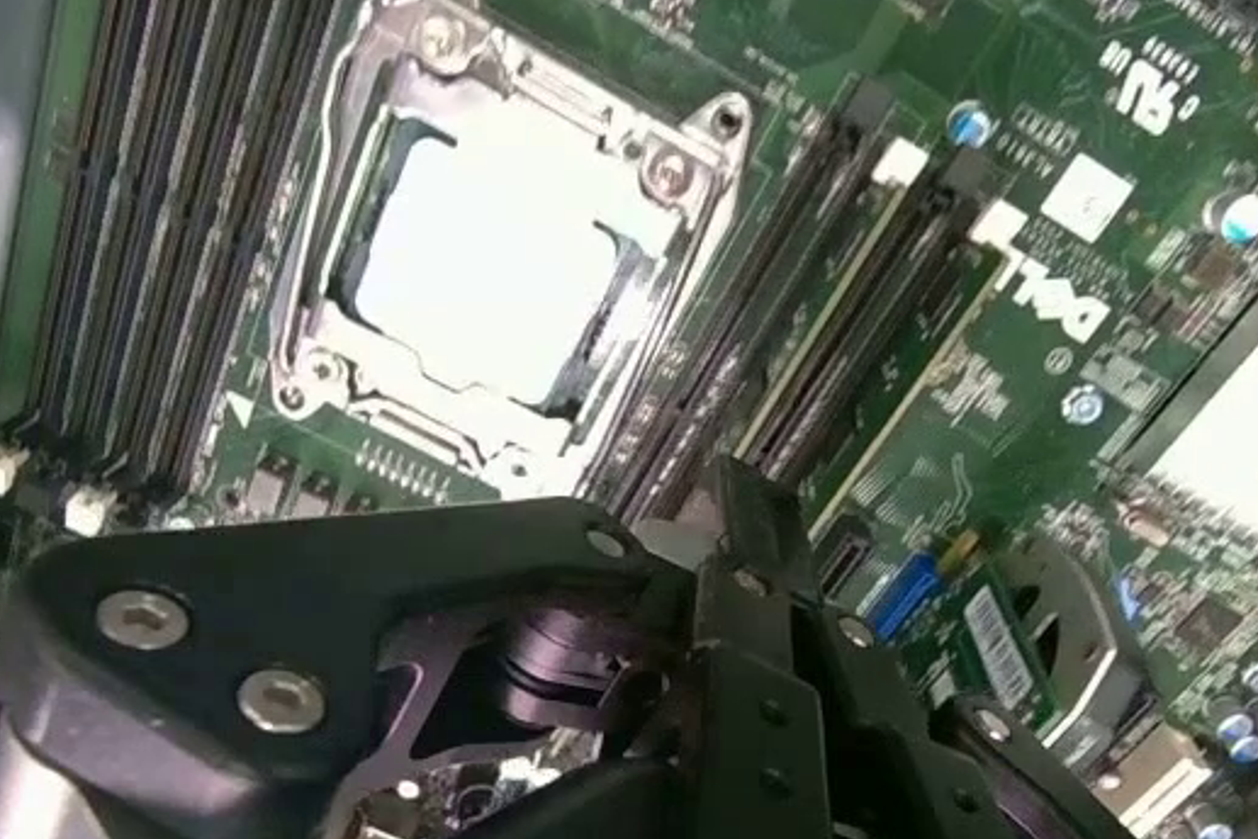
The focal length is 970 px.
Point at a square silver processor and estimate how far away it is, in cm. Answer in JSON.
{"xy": [504, 268], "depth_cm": 18.8}
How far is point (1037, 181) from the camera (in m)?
0.181
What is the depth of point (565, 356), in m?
0.198
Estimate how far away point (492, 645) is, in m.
0.113
